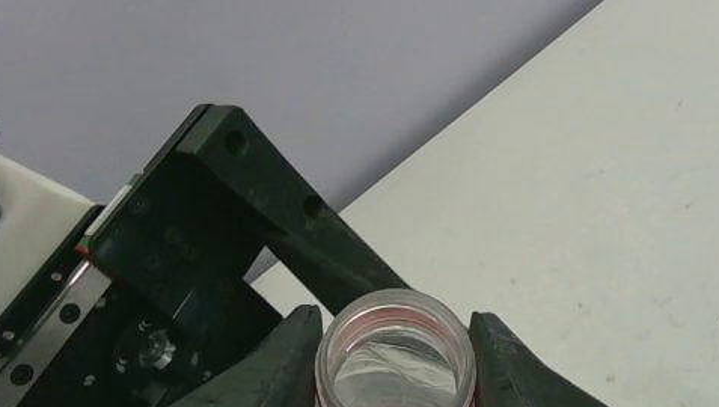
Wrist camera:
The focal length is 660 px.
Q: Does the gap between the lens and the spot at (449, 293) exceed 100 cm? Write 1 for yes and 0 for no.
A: 0
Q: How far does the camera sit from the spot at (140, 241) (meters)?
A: Depth: 0.195 m.
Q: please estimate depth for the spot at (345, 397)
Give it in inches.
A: I'd say 4.8 in.
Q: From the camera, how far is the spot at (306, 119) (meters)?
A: About 0.713 m from the camera.
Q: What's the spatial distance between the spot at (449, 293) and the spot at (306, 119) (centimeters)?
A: Somewhere around 23.9 cm.
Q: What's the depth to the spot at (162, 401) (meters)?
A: That's 0.207 m.
